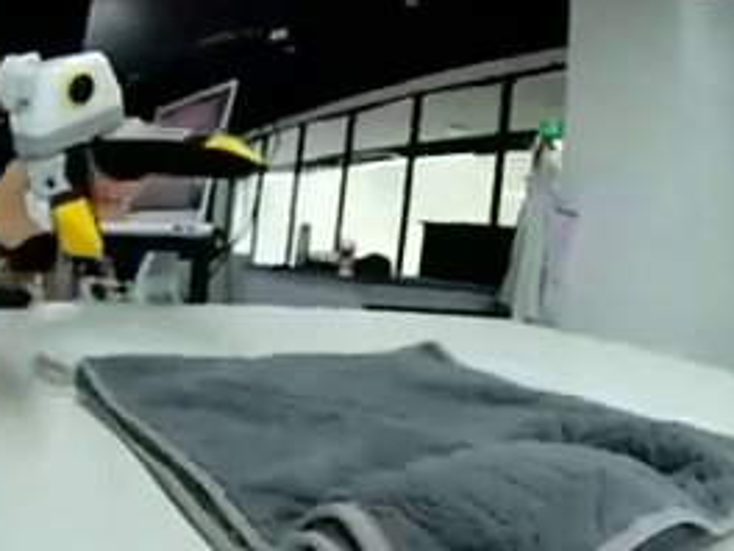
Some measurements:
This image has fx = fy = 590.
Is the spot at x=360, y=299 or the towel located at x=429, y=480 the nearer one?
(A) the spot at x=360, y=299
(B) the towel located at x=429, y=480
B

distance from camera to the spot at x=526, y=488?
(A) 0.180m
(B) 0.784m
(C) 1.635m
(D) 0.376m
A

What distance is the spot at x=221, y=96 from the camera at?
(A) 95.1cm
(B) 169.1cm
A

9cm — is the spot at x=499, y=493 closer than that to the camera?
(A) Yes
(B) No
B

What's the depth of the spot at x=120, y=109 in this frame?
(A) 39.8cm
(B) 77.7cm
A

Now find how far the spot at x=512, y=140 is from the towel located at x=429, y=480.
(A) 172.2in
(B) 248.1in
A

